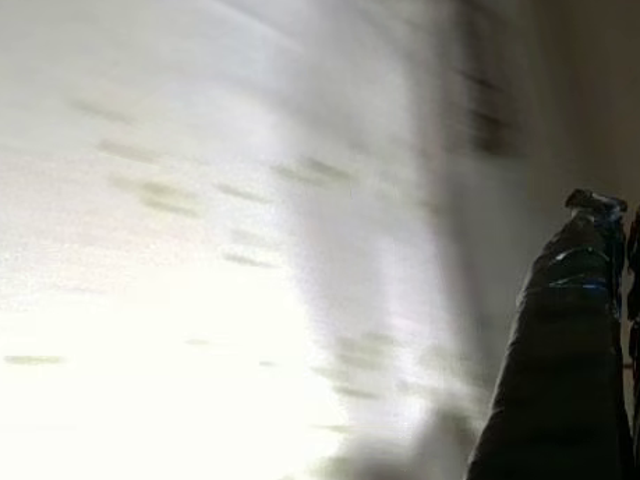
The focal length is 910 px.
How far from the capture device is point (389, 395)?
45.8 centimetres

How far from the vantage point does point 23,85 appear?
53.5 cm

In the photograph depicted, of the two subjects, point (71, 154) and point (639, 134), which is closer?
point (639, 134)

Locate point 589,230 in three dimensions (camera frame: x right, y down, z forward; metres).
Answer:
(0.040, -0.001, 0.133)

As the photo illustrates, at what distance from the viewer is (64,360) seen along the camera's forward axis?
45.7 cm

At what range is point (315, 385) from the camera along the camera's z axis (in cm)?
45.8

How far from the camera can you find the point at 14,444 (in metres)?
0.435

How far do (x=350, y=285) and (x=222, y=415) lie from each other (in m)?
0.095

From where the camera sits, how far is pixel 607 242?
0.432 ft

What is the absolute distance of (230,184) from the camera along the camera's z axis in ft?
1.685

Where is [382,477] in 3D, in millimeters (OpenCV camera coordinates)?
(30, 115, 436)

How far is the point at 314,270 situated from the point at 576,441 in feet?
1.312

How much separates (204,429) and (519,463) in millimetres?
368

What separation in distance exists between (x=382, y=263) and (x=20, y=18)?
24.2 cm

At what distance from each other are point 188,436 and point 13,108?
0.204 metres

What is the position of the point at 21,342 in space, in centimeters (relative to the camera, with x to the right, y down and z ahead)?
(-13.5, 4.9, 46.1)

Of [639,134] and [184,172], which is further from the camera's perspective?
[184,172]

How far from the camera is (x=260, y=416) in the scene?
17.66 inches

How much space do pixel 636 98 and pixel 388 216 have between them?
0.209 metres

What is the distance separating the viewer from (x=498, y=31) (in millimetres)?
355
